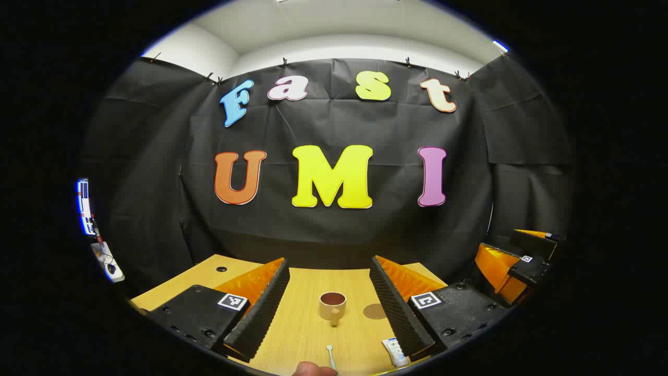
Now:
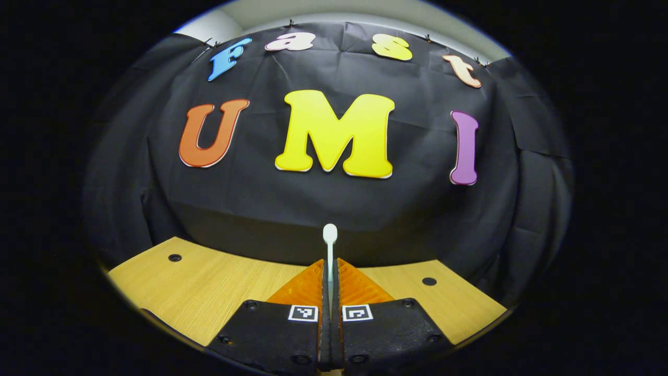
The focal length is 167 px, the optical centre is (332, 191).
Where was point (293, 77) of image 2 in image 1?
[296, 131]
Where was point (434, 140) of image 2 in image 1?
[405, 175]
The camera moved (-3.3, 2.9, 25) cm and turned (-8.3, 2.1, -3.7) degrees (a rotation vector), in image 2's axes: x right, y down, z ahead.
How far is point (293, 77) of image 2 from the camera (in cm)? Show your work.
Match in image 1: (296, 131)
Lens distortion: too large to triangulate
Depth ≈ 42.7 cm
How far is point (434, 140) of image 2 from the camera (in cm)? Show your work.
Match in image 1: (405, 175)
Lens distortion: too large to triangulate
Depth ≈ 45.3 cm
